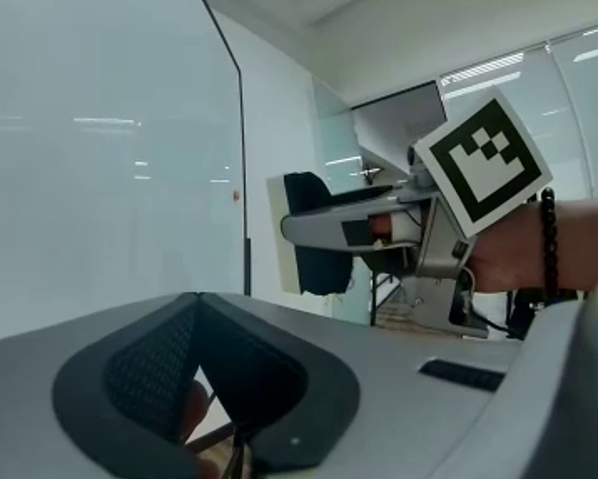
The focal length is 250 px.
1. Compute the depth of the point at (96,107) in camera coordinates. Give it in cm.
15.2 centimetres
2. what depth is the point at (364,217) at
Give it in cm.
18.8 centimetres
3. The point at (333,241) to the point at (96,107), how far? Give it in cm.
23.8 centimetres
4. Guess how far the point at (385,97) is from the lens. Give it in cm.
270.1 centimetres
